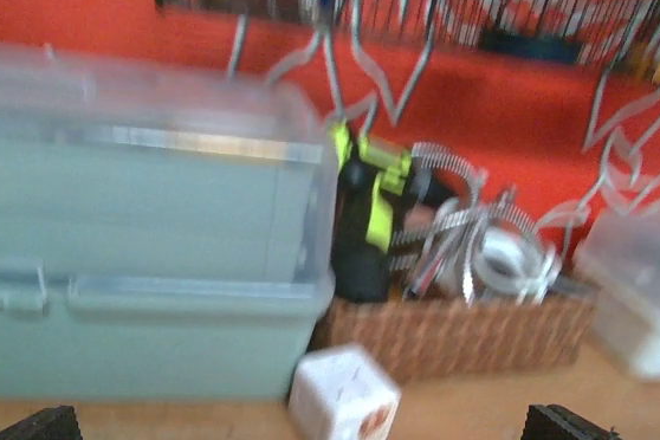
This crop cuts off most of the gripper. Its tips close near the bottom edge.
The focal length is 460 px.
Prompt: Left or right: which way must the jaws travel to line up with the white cube? Tell me briefly.
Response: Hmm, right.

Prompt: What is the depth gap between the gripper fingertips and the white cube, along the approach direction only? Tell me briefly.
Response: About 16.7 cm along the axis.

